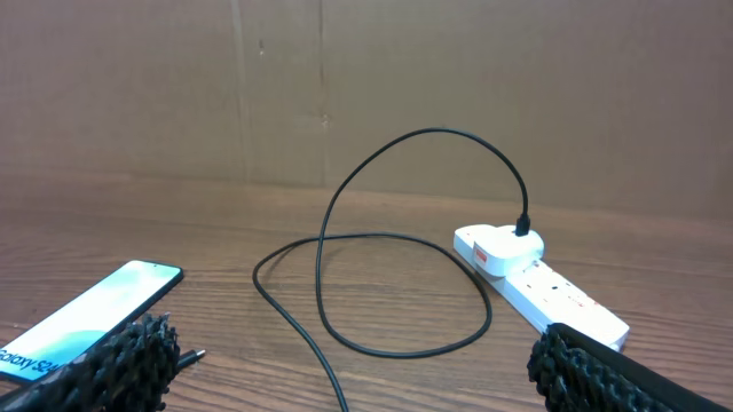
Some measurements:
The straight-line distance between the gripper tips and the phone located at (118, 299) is 374mm.
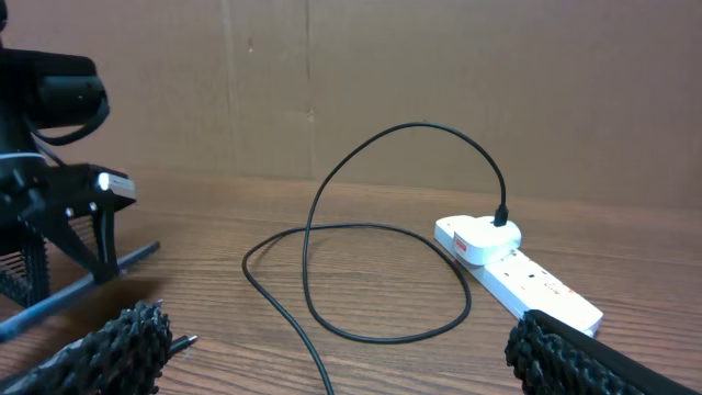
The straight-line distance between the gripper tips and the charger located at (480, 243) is 313mm.
